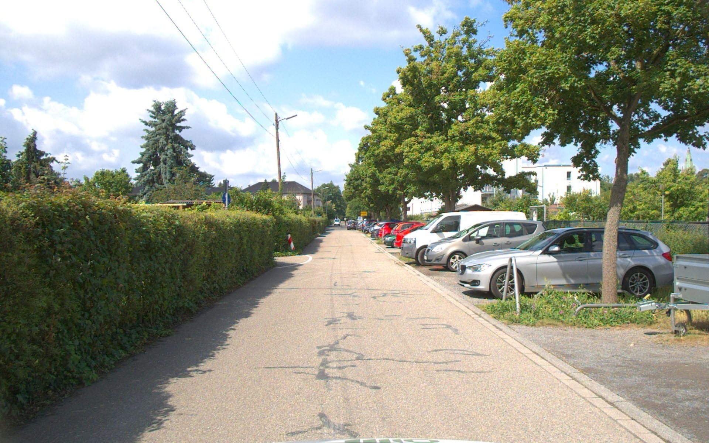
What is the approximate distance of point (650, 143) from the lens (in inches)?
481

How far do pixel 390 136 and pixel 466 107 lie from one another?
4.91 meters

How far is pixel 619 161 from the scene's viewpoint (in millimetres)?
10163

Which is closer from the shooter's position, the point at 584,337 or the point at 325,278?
the point at 584,337

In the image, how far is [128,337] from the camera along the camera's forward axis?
6.94 metres

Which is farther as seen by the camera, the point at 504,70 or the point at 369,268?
the point at 369,268

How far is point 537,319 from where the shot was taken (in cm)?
933

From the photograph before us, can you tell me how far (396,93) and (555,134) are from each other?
47.1 feet

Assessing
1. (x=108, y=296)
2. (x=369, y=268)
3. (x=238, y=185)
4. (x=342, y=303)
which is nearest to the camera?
(x=108, y=296)

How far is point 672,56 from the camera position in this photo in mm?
8356

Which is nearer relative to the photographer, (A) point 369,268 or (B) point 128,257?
(B) point 128,257

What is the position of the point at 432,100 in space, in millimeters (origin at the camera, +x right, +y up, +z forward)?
(2907, 4483, 23978)

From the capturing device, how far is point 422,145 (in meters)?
22.9

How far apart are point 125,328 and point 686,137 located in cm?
924

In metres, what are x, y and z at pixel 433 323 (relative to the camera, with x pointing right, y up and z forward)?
(1.12, -1.56, 9.18)

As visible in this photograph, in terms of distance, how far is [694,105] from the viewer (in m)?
9.74

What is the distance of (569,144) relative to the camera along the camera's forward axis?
13.1 m

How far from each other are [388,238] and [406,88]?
15.0 metres

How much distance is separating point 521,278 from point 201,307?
6.34 meters

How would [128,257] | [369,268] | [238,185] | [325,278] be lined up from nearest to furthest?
[128,257] → [325,278] → [369,268] → [238,185]

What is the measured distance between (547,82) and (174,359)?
6619 millimetres

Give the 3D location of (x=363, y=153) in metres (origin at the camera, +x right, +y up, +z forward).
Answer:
(0.25, 4.33, 42.31)

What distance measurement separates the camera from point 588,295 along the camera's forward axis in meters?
10.9
